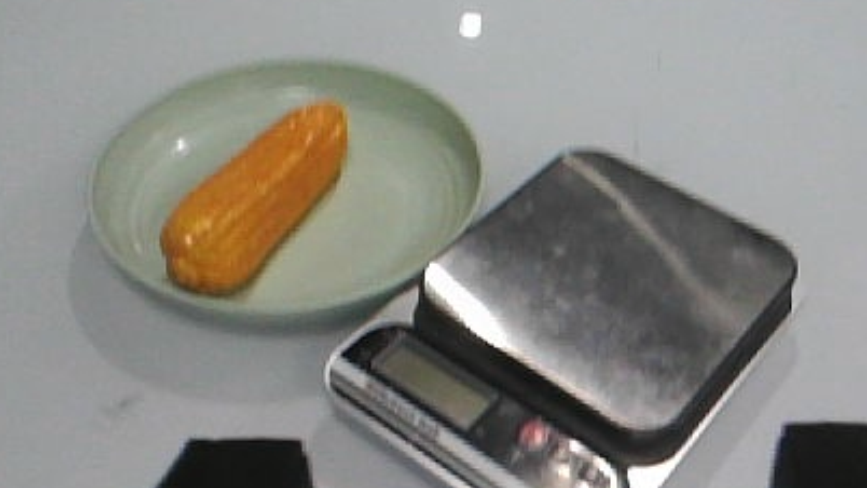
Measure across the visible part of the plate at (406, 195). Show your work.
Actual size ≈ 19.2 cm
Edge pixels: (89, 192), (479, 192)
Size in pixels = 479 - 89 = 390 px
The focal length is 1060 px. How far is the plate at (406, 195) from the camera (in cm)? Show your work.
Depth = focal length * actual size / size in pixels = 1060 * 19.2 / 390 = 52.2 cm
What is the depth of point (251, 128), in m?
0.595
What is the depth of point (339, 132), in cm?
55.2
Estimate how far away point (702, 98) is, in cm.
66.5
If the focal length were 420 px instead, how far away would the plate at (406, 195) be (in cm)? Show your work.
Depth = focal length * actual size / size in pixels = 420 * 19.2 / 390 = 20.7 cm
